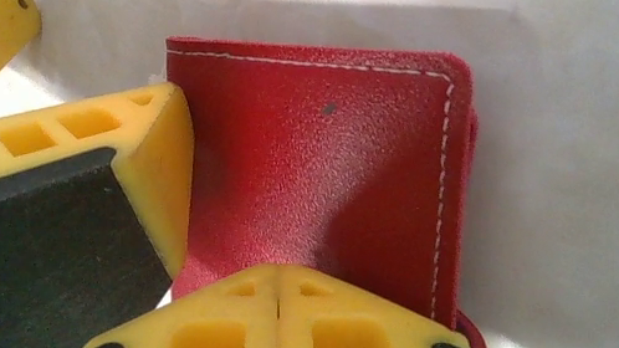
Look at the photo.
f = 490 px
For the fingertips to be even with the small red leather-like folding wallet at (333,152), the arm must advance 0.01 m.
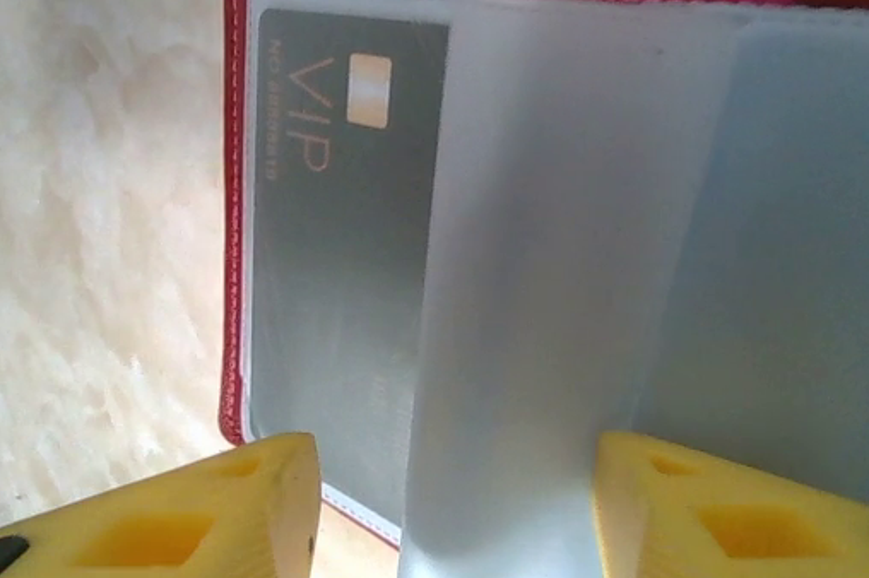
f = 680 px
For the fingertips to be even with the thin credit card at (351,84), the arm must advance 0.04 m.
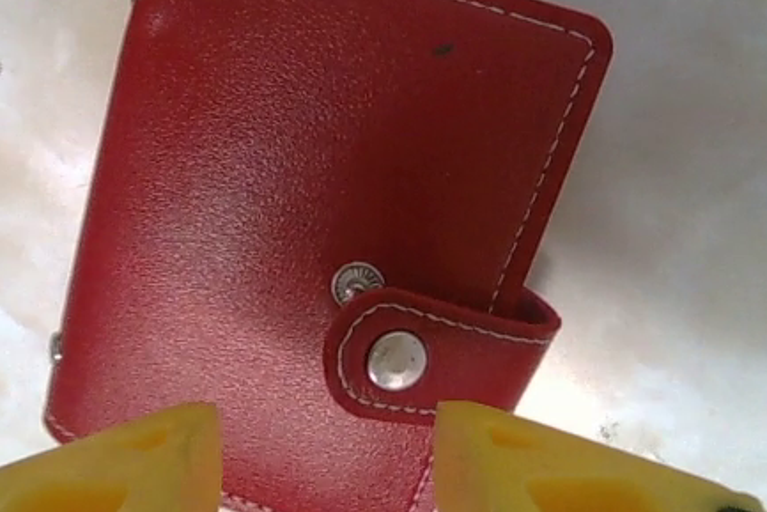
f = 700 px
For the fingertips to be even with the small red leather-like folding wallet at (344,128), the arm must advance 0.03 m.
